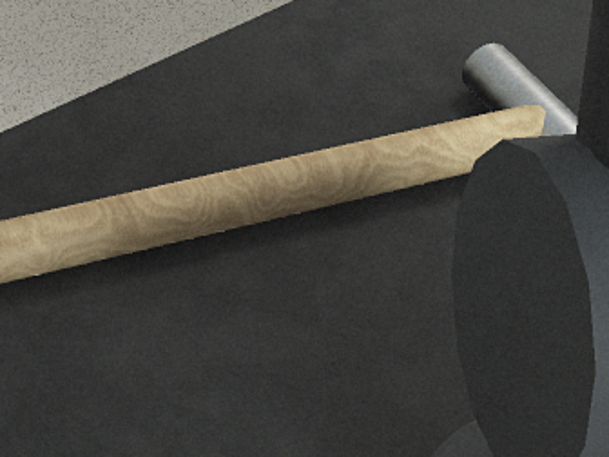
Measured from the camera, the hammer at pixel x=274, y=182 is 0.703m away.
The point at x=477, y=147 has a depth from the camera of 0.746m.
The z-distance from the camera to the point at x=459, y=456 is 0.571m.
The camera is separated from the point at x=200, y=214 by 0.687m.
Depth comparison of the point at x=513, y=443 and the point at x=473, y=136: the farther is the point at x=473, y=136.
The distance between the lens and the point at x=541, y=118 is 0.762m.
